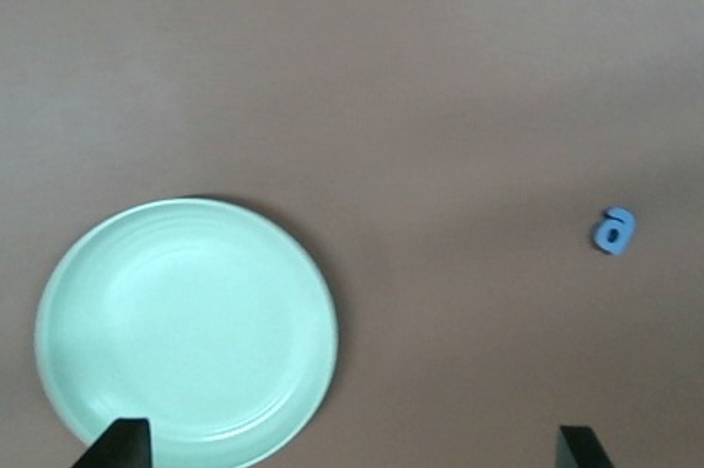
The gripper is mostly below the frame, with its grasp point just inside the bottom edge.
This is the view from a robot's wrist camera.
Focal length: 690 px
the pale mint-green plastic plate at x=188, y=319 L/R of the jaws ... left
forward distance from the fingertips along the tool axis to the pale mint-green plastic plate (centimeters) ... 32.0
